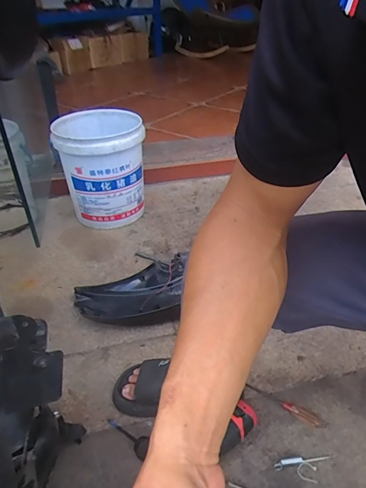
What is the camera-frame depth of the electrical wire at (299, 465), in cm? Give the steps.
Edges: (280, 460), (329, 458)
Physical size across the line of sight: about 8.8 cm
Size in pixels = sqrt((329 - 280)^2 + (460 - 458)^2) = 49 px
Focal length: about 360 px
Distance from the camera = focal length * physical size / size in pixels = 360 * 8.8 / 49 = 64.7 cm
